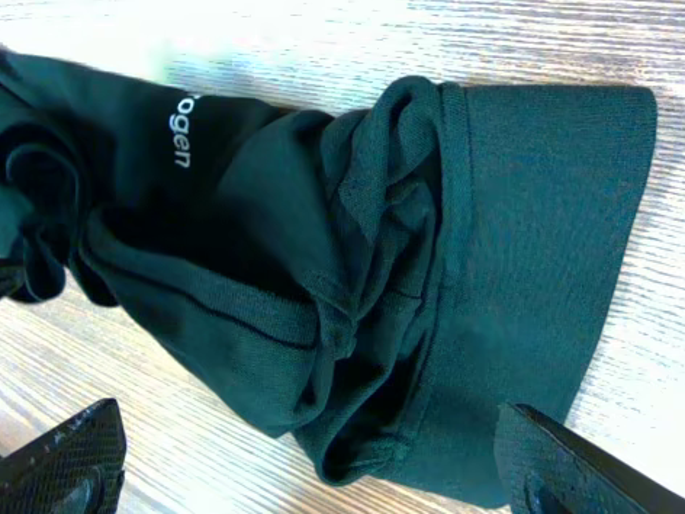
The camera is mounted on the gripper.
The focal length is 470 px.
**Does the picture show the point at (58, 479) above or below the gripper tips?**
Below

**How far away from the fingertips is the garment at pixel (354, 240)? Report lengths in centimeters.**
About 9.0 centimeters

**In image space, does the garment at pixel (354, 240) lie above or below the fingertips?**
Above

